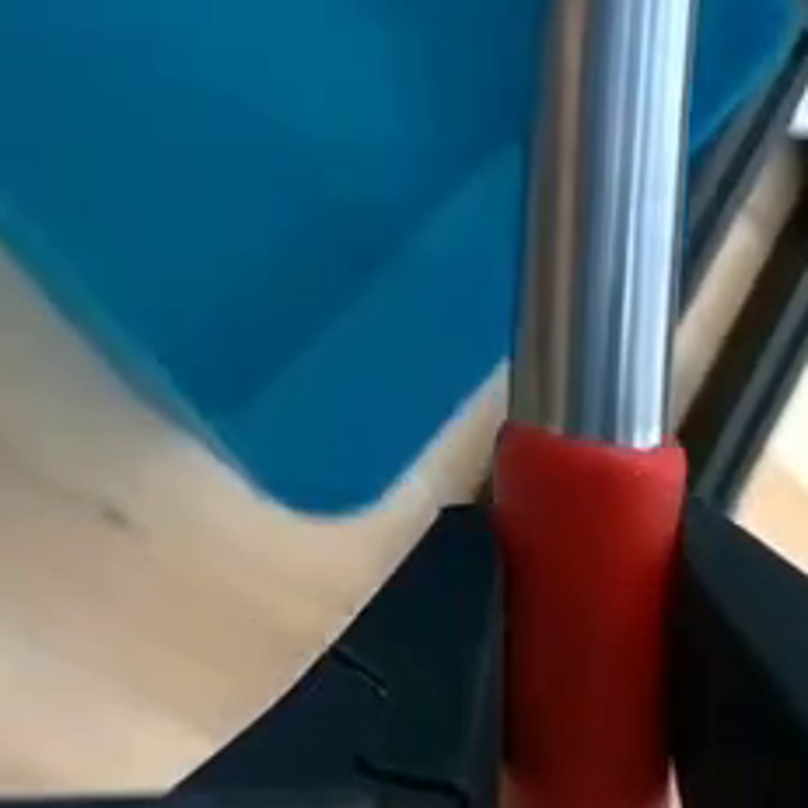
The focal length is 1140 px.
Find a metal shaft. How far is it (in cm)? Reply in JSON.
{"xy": [589, 376], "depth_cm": 9.2}
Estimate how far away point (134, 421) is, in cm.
26.6
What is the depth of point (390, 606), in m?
0.08
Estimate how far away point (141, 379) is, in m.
0.27
